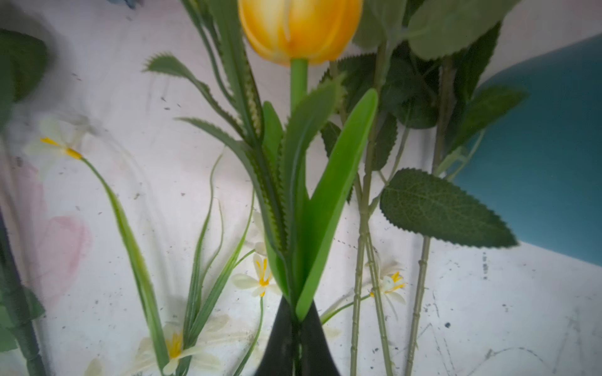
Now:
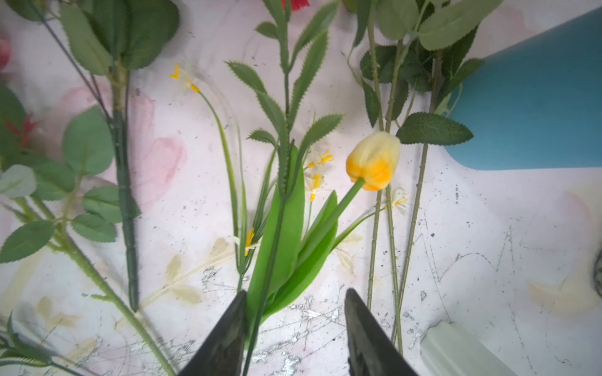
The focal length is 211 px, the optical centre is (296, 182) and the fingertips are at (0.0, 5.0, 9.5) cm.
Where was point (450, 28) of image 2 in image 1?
[464, 15]
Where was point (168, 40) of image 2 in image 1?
[33, 91]
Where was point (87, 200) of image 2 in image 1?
out of view
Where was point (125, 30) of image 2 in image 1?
out of view
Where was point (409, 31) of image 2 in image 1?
[388, 31]
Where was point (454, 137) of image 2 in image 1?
[478, 232]
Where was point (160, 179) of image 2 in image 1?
[62, 268]
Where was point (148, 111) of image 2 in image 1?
[35, 185]
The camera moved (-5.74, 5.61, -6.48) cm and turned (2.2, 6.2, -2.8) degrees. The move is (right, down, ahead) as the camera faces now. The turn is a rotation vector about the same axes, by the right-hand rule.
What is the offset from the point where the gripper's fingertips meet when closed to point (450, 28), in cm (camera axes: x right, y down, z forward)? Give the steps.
Same point in image 1: (464, 15)
Lens distortion: small, but non-square pixels can throw off triangulation
Depth ≈ 16.7 cm
Right of the camera ≈ 12.2 cm
Down from the camera ≈ -11.4 cm
From the fingertips = (right, down, depth) - fingertips = (12.2, -11.4, 16.7) - (0.0, 5.0, 9.5) = (12.2, -16.4, 7.2) cm
Is that point where the fingertips would close? no
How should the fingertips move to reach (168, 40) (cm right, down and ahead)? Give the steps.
Same point in image 1: (33, 91)
Lens distortion: small
With the camera's turn undone = (33, 91) rotated by (-2.2, -6.2, 2.8) degrees = (-23, 72)
Parallax in x = -23 - 168 = -191 px
Pixels from centre = -23 - 296 = -319 px
Depth = (focal length · move right - pixels from centre · move ahead) / parallax = (211 · (-5.74) - (-319) · (-6.48)) / (-191) = (-1211.14 - 2067.12) / (-191) = -3278.26 / (-191) = 17.2 cm
Right of the camera ≈ -10.4 cm
Down from the camera ≈ -10.9 cm
From the fingertips = (right, down, depth) - fingertips = (-10.4, -10.9, 17.2) - (0.0, 5.0, 9.5) = (-10.4, -15.9, 7.7) cm
Is that point where the fingertips would close? no
